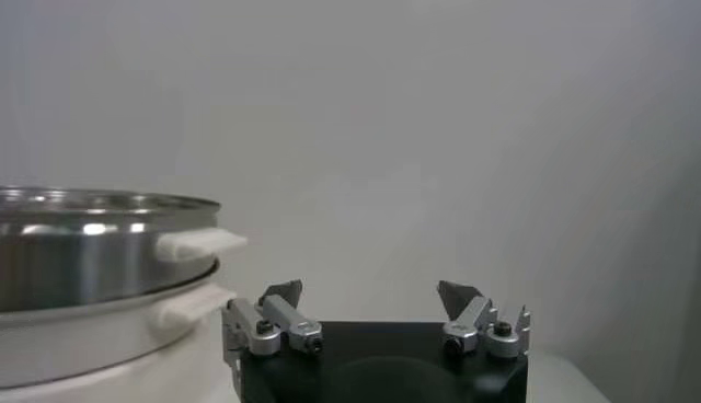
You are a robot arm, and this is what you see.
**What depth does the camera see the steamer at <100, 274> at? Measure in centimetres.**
I'd say 27.4 centimetres.

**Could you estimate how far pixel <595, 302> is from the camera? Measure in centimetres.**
It's about 64.4 centimetres away.

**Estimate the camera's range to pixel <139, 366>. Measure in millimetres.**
About 313 millimetres.

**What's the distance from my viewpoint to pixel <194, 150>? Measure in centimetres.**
67.4 centimetres.

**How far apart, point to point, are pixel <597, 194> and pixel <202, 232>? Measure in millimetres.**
About 641 millimetres, straight-line.

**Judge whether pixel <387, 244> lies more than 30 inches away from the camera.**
No

